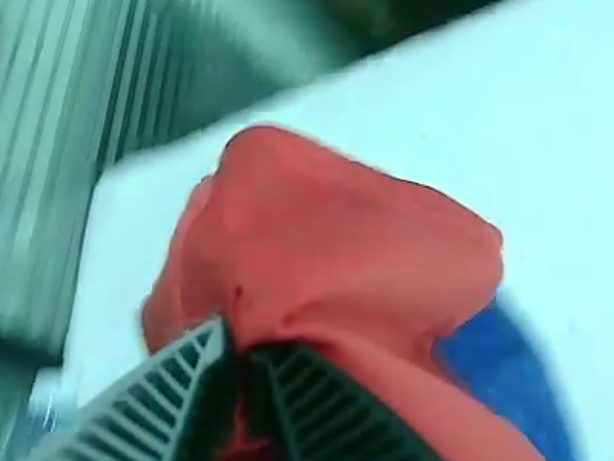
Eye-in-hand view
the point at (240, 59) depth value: 38.2 inches.
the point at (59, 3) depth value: 29.4 inches.
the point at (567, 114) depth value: 16.7 inches.
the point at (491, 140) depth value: 17.5 inches.
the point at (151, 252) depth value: 22.8 inches.
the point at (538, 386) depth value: 13.4 inches.
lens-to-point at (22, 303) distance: 25.0 inches.
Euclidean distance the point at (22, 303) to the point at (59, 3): 13.2 inches.
